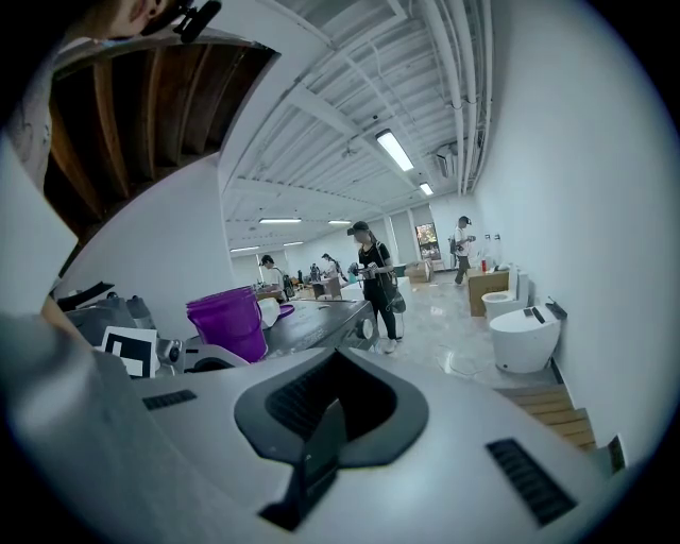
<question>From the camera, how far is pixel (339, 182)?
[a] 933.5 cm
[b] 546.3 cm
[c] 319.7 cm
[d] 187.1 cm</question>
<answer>c</answer>
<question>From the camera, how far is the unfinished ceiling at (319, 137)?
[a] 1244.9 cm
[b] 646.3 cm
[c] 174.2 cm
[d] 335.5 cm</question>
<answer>c</answer>
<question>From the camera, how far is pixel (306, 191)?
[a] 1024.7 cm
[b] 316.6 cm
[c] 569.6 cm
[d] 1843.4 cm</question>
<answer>b</answer>
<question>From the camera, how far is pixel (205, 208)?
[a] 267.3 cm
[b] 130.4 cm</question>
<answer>b</answer>
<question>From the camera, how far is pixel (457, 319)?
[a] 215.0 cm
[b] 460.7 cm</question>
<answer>a</answer>
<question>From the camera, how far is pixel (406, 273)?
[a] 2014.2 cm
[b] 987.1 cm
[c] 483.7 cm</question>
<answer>c</answer>
